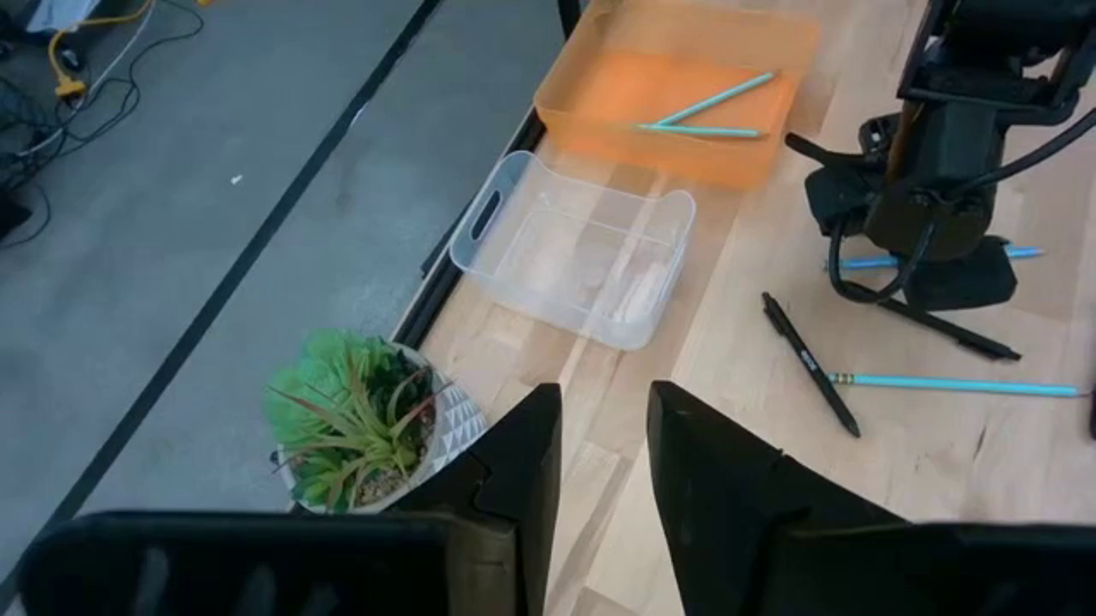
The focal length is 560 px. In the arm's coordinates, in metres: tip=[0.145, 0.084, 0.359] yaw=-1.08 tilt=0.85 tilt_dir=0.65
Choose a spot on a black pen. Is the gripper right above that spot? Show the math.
Black pen: at (774, 313)
Going straight down, the gripper lands at: (656, 558)
Gap right in the picture ≈ 0.122 m
Gap up in the picture ≈ 0.199 m
Picture right, in the arm's axes = (cos(yaw), sin(yaw)) = (cos(-1.08), sin(-1.08)) = (0.471, -0.882)
Picture up, in the arm's axes = (-sin(yaw), cos(yaw)) = (0.882, 0.471)
Move = gap right × picture right + gap up × picture up = 0.122 × (0.471, -0.882) + 0.199 × (0.882, 0.471) = (0.233, -0.014) m
New position = tip + move = (0.145, 0.084) + (0.233, -0.014) = (0.378, 0.070) m
Distance to move = √(0.233² + (-0.014)²) = 0.233 m
Lined up (within 0.02 m)? 0.233 ≥ 0.02, so no
